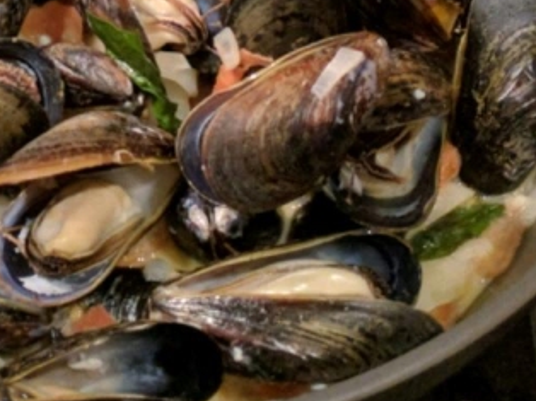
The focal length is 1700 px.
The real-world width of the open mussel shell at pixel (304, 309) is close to 33 mm.
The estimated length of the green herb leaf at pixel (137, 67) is 38 mm.
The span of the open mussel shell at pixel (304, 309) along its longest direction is 64 mm.
